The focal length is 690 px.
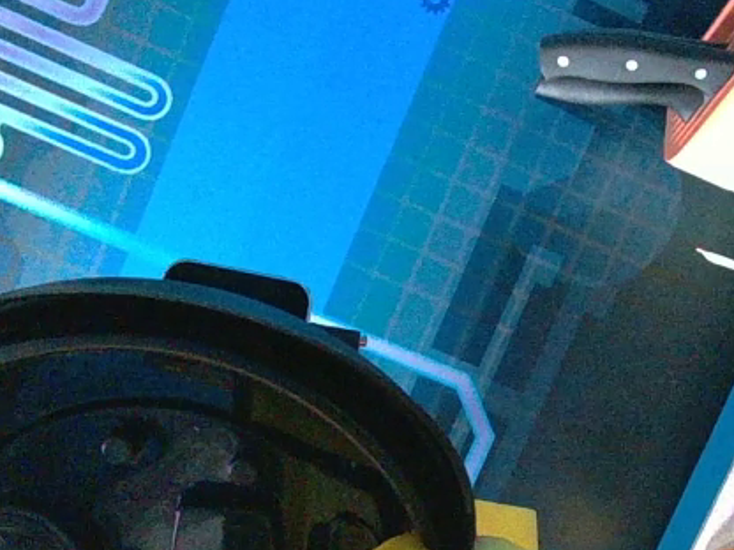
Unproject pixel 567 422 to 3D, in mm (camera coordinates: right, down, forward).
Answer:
(202, 149, 673)

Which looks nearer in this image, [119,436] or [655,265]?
[119,436]

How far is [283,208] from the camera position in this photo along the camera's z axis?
2.224 feet

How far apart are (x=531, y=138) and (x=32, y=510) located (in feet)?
2.06

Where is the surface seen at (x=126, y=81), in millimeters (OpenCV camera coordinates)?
(-220, -178, 680)

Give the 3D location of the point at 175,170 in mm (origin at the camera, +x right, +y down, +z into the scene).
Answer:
(-177, -97, 680)

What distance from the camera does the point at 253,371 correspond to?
78 mm

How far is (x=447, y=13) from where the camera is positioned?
670mm

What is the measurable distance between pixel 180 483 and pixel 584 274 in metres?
0.62

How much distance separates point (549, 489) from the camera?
2.215 ft

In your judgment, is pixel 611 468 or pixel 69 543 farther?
pixel 611 468

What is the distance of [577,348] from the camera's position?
26.42 inches

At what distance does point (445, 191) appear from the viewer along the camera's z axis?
0.67 metres

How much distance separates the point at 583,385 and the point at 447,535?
2.063ft

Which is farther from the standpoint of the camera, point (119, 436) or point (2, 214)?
point (2, 214)

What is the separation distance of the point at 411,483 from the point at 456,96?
62.7cm

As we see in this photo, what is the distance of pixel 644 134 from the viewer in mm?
664

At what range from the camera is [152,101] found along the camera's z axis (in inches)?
26.76

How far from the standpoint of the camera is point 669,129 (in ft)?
1.73

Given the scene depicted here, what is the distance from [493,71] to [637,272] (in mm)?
243

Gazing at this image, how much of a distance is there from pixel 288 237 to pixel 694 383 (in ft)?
1.42
